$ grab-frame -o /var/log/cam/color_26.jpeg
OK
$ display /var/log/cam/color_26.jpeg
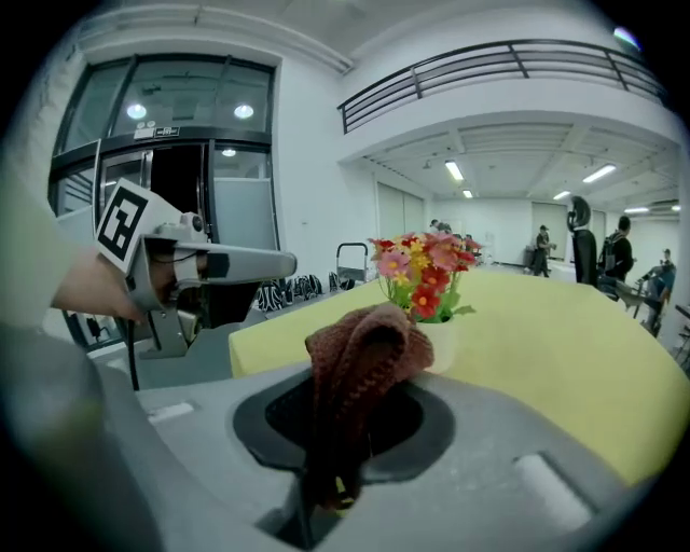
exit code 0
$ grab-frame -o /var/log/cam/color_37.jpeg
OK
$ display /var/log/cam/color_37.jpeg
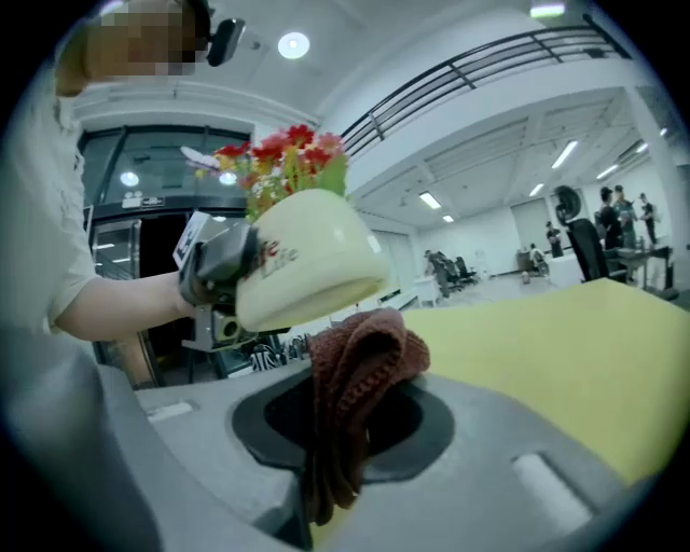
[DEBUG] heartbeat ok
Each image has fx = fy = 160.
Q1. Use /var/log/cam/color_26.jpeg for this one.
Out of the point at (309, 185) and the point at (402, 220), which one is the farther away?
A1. the point at (402, 220)

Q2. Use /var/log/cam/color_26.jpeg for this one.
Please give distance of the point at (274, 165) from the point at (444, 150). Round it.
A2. 3.1 metres

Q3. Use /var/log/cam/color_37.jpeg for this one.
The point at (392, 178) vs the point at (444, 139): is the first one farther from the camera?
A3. yes

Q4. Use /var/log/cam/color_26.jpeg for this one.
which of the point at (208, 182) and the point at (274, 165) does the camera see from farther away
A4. the point at (274, 165)

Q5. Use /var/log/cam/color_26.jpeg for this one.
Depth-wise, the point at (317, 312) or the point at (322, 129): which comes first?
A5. the point at (317, 312)

